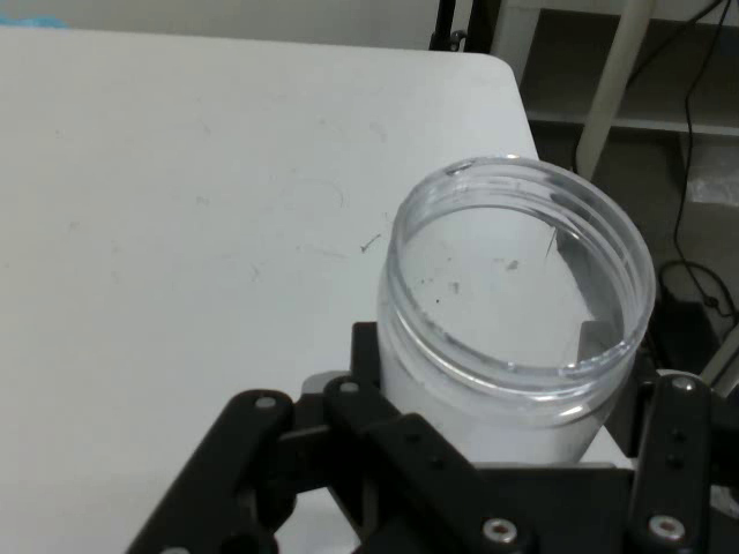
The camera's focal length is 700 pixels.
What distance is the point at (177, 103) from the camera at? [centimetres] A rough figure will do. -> 58 cm
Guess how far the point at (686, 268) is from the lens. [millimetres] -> 1208 mm
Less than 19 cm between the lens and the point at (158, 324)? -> no
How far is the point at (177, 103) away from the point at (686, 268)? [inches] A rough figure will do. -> 37 in
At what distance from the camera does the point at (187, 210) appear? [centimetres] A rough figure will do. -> 49 cm
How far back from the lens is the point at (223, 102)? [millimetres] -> 581 mm
